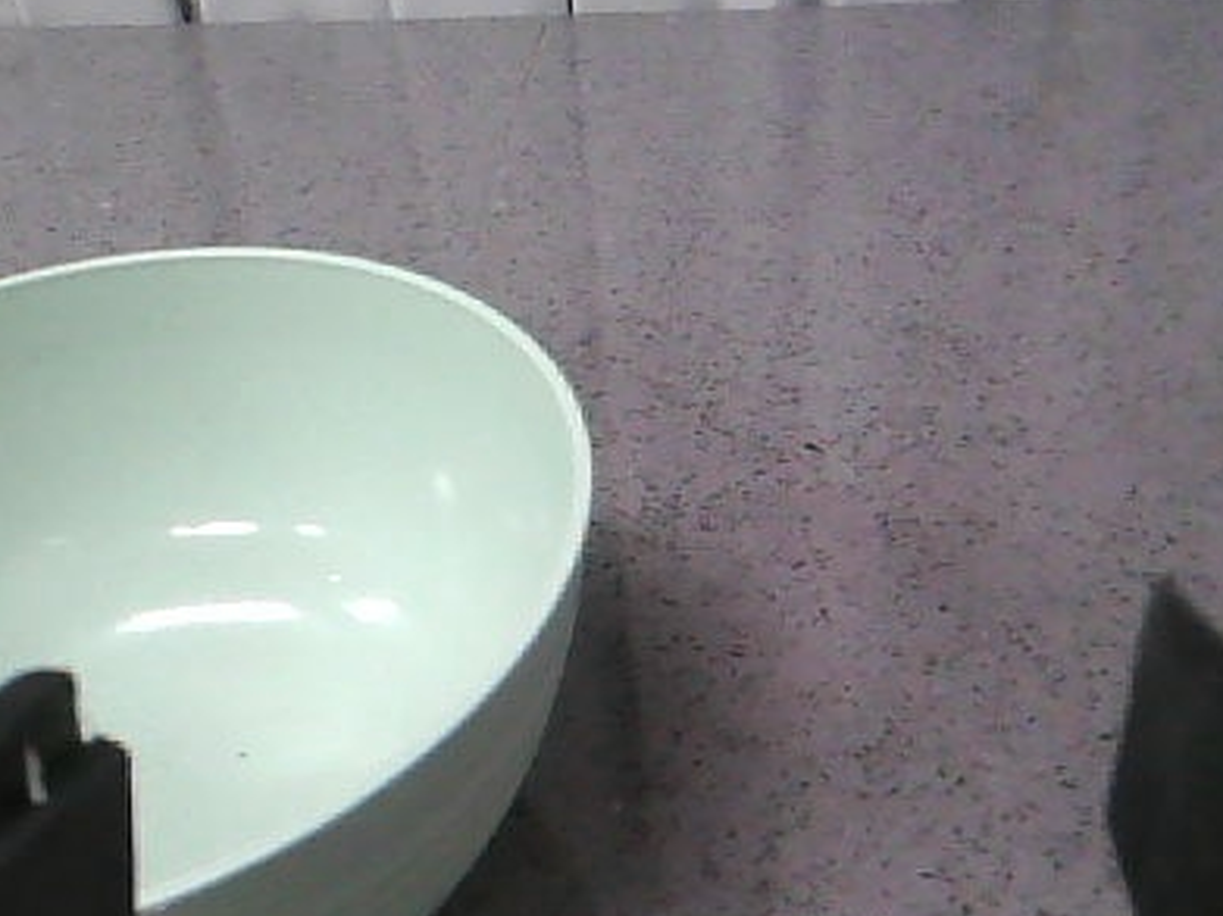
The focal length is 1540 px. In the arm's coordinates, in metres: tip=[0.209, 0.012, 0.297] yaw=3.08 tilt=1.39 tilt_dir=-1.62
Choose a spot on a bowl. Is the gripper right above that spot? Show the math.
Bowl: at (267, 492)
Going straight down, the gripper lands: below the image
Gap right in the image ≈ -0.097 m
Gap up in the image ≈ 0.233 m
Image right, in the arm's axes = (cos(yaw), sin(yaw)) = (cos(3.08), sin(3.08)) = (-0.998, 0.062)
Image up, in the arm's axes = (-sin(yaw), cos(yaw)) = (-0.062, -0.998)
Move = gap right × image right + gap up × image up = -0.097 × (-0.998, 0.062) + 0.233 × (-0.062, -0.998) = (0.082, -0.239) m
New position = tip + move = (0.209, 0.012) + (0.082, -0.239) = (0.291, -0.227) m
Distance to move = √(0.082² + (-0.239)²) = 0.253 m
Lined up (within 0.02 m)? 0.253 ≥ 0.02, so no
